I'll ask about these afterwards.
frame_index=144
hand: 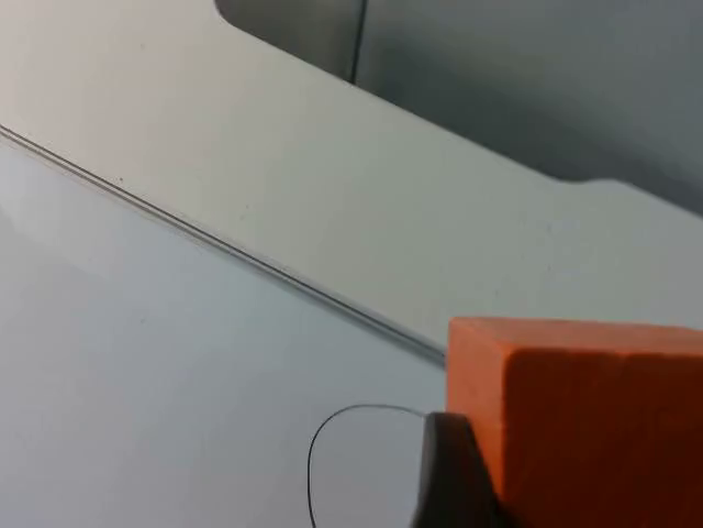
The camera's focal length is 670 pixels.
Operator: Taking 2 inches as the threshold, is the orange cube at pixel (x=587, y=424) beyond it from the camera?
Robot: Yes
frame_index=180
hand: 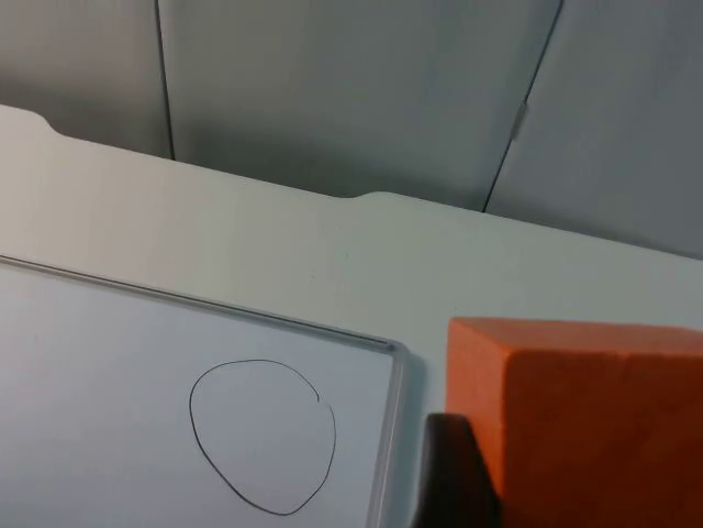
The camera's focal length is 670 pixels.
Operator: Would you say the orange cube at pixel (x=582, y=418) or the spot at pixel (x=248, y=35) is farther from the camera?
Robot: spot at pixel (x=248, y=35)
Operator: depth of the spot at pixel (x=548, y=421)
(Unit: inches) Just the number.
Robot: 3.5
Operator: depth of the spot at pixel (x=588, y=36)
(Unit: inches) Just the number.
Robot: 25.2
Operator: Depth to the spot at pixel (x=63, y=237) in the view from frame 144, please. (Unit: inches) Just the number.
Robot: 19.8
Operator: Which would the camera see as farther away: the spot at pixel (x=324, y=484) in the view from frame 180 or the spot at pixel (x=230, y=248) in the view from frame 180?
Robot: spot at pixel (x=230, y=248) in the view from frame 180
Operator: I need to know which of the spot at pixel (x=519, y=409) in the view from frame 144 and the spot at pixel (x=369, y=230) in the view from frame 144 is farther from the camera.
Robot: spot at pixel (x=369, y=230) in the view from frame 144
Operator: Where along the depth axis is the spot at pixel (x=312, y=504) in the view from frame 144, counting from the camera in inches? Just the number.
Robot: 17.0
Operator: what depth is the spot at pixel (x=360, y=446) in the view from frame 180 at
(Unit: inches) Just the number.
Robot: 22.4
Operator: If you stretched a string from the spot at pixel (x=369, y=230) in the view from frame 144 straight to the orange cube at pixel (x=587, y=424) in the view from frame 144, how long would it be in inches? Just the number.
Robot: 17.9
